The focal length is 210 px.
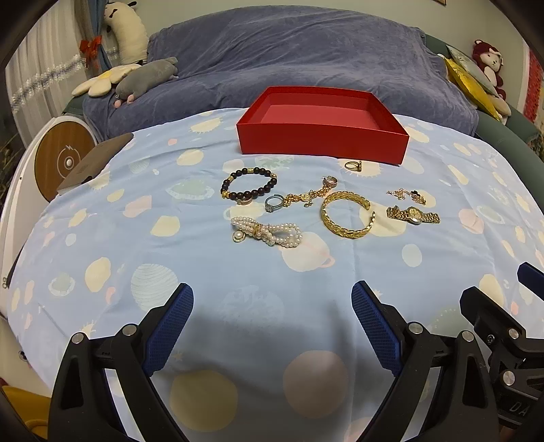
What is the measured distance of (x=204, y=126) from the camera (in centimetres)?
37.9

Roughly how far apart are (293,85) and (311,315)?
0.875 metres

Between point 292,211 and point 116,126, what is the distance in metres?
1.168

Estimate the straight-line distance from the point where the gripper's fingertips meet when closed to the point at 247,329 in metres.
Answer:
0.044

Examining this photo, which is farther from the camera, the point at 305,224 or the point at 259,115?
the point at 259,115

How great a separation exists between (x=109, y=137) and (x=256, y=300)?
1.245m

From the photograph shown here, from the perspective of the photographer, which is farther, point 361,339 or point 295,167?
point 295,167

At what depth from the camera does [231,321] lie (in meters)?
0.144

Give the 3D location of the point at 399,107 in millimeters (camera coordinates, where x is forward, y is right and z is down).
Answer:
(706, 568, -546)

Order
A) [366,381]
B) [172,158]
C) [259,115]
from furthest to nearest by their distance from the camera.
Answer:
1. [259,115]
2. [172,158]
3. [366,381]

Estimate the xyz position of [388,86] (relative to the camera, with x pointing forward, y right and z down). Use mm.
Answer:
(687, 520, -646)

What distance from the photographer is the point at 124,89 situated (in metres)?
0.741

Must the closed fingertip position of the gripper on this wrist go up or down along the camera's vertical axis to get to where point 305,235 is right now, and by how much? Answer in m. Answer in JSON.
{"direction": "up", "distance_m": 0.029}

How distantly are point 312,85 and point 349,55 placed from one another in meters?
0.513

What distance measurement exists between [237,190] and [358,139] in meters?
0.171

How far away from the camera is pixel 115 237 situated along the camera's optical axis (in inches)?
8.07

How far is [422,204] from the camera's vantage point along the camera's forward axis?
0.694 feet

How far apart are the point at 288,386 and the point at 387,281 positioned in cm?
11.4

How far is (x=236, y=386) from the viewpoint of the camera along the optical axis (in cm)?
11.1

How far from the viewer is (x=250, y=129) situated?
0.853ft

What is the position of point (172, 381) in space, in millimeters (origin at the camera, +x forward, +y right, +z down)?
(111, -74, 112)

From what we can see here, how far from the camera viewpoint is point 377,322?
79 millimetres

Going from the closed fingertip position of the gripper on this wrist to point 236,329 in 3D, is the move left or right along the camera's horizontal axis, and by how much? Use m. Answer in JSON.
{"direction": "left", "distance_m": 0.027}

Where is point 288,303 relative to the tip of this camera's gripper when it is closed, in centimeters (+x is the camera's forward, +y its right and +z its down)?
(2.1, 1.2, 2.1)

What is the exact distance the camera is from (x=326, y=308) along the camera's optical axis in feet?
0.480

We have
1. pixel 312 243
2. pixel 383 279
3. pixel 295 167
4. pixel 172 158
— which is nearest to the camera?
pixel 383 279

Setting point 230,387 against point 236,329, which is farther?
point 236,329
